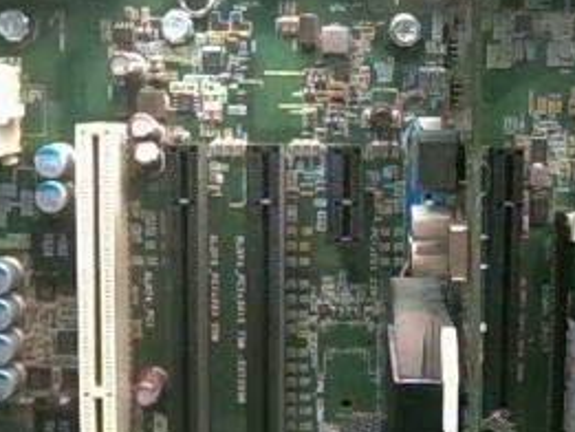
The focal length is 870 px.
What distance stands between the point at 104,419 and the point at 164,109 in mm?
79

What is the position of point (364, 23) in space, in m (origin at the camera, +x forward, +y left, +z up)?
(0.222, -0.020, 0.050)

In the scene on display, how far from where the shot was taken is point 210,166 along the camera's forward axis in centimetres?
22.9

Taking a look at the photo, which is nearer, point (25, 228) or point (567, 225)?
point (567, 225)

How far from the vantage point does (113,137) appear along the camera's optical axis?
219 mm

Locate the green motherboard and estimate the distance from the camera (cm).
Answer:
(280, 274), 22.8 cm

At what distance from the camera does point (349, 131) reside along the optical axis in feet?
0.740

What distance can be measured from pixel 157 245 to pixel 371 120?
64 mm

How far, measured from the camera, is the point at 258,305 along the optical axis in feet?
0.756

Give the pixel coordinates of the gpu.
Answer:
(419, 404)

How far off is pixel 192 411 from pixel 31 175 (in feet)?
0.243

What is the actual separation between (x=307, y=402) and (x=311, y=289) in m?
0.030

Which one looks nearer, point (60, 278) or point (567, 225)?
point (567, 225)

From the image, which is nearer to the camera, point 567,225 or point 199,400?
point 567,225

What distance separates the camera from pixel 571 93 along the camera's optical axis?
220 mm

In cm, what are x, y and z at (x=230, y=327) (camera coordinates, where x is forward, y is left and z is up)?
(23.3, 1.4, -2.9)

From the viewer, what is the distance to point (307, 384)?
0.767 ft

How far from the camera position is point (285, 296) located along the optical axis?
23.1cm

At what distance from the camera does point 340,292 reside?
0.755ft
